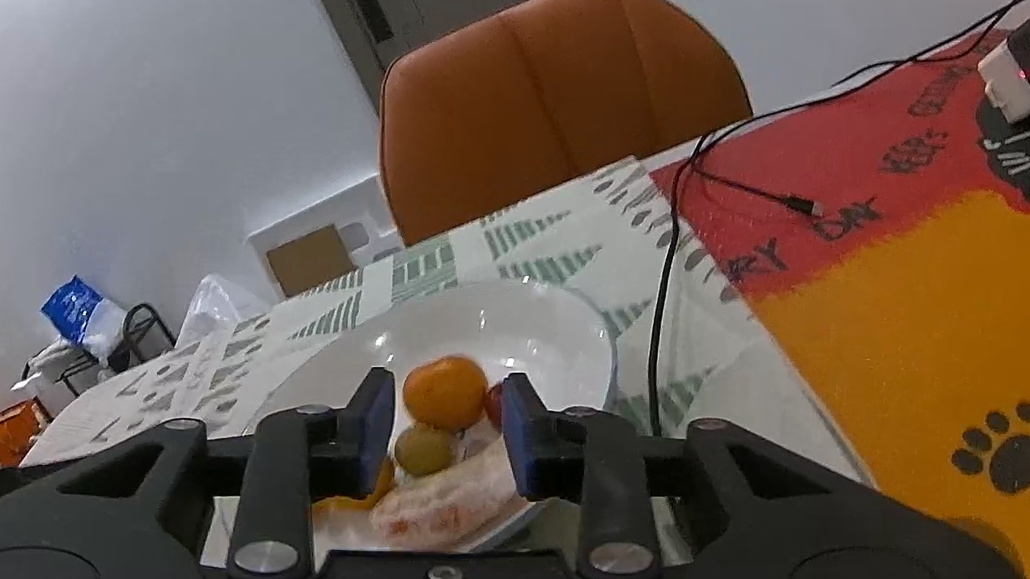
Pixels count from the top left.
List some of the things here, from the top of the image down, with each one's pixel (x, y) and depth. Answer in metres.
cardboard box: [307, 261], 1.814 m
clear plastic bag: [211, 309], 1.697 m
blue plastic package: [88, 319], 1.783 m
white bowl: [553, 335], 0.297 m
orange fruit: [447, 393], 0.280 m
green fruit: [421, 450], 0.264 m
pale pink sausage-shaped food: [438, 510], 0.223 m

